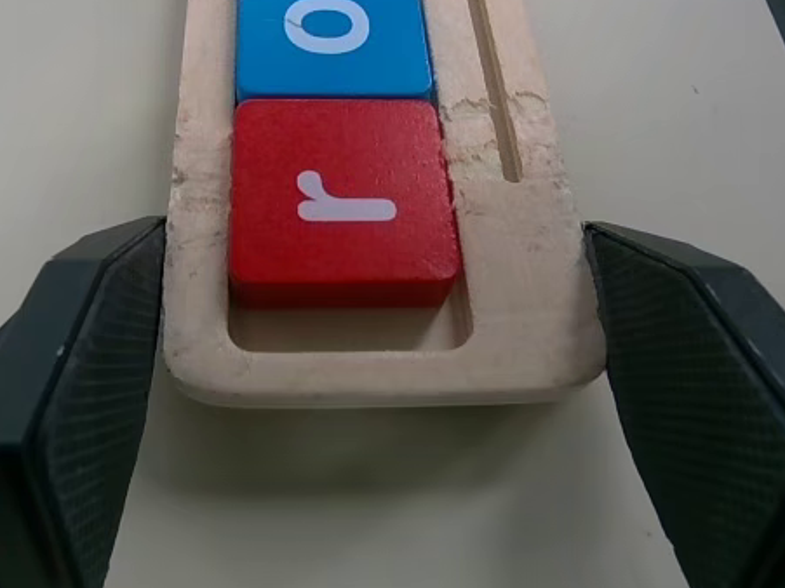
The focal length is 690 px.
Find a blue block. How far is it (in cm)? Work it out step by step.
Pixel: (329, 30)
Opposite edges: (237, 30), (423, 28)
Size in the image = √((423 - 237)² + (30 - 28)²) = 186 px
Real size ≈ 3.0 cm
Distance from the camera = focal length · real size / size in the image = 690 · 3.0 / 186 = 11.1 cm
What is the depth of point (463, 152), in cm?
10.2
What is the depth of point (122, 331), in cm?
7.7
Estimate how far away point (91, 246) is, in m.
0.084
